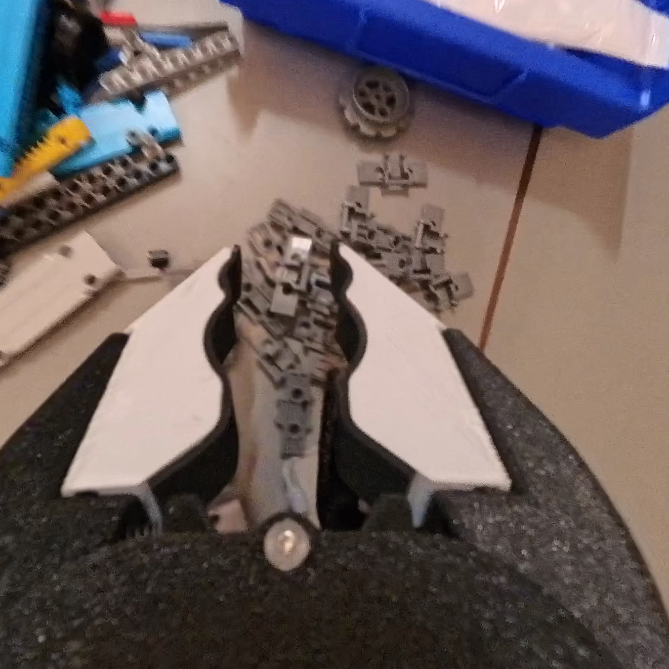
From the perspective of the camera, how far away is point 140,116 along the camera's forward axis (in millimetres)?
166

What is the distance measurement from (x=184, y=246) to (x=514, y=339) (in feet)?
0.587

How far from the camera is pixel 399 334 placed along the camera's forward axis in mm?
95

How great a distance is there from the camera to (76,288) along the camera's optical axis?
0.515 ft

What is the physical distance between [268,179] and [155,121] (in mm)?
59

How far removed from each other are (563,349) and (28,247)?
275 mm

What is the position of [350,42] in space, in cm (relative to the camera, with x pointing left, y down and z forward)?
(-0.7, -13.5, 17.0)

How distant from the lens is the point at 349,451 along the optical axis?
7.6 centimetres

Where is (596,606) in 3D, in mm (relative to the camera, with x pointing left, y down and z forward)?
(-32, 33, 57)

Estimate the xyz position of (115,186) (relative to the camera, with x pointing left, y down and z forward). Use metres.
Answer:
(0.099, -0.068, 0.164)

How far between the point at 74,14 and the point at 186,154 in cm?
6.9

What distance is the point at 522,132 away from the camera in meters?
0.231

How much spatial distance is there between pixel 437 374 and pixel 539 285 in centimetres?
17.7

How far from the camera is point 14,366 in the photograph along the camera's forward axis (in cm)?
16.0

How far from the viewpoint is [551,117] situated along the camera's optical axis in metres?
0.202

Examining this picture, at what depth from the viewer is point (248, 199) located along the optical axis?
0.188m

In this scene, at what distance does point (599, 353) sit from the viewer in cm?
24.2

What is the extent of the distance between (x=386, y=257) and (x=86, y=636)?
177mm
